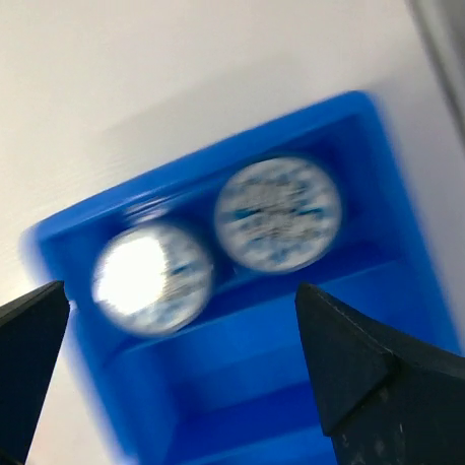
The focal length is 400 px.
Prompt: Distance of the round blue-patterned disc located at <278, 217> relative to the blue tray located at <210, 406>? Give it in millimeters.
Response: around 172 mm

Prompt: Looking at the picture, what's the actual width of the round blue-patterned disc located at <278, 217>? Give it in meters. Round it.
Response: around 0.07 m

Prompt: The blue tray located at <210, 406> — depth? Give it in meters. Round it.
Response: around 0.31 m

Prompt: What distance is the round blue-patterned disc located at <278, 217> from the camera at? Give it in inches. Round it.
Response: around 8 in

